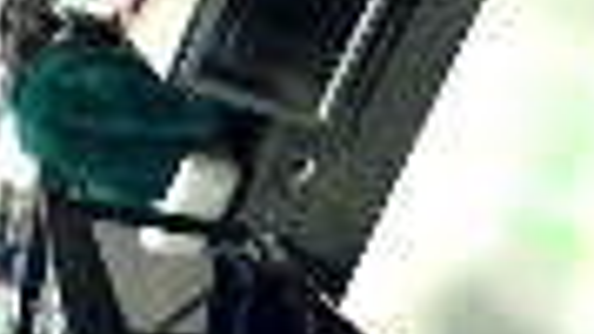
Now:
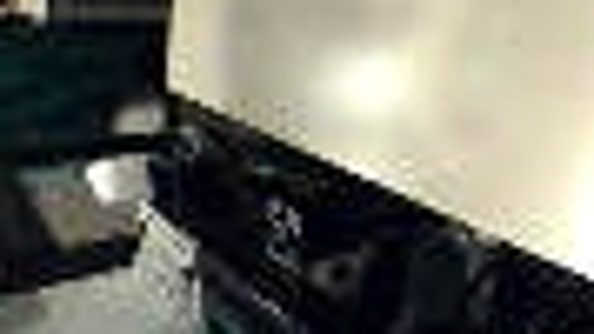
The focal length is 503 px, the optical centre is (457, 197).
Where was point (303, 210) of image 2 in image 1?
out of view
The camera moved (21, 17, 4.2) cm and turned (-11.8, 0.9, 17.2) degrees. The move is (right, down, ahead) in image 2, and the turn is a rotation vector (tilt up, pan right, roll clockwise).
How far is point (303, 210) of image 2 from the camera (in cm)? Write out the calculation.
In image 1: out of view, so can't triangulate
Depth ≈ 39.2 cm
